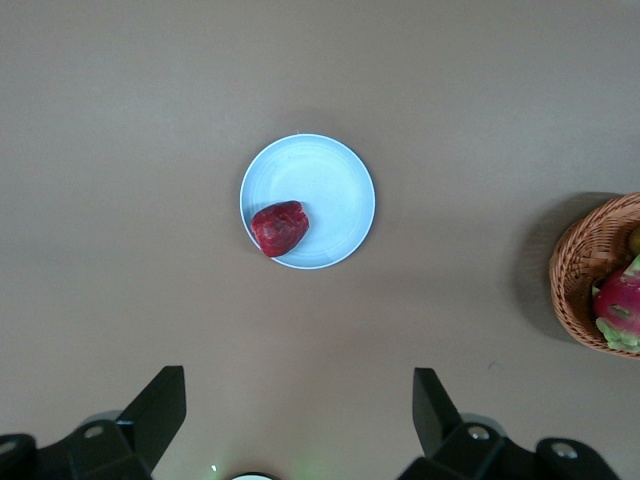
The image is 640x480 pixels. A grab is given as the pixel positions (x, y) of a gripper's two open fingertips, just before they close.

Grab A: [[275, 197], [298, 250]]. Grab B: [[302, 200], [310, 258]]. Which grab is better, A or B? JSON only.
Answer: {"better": "A", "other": "slips"}

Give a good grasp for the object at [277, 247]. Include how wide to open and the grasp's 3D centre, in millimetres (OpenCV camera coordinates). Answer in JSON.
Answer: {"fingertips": [[252, 208], [305, 243]], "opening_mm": 90, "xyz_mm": [-63, -26, 554]}

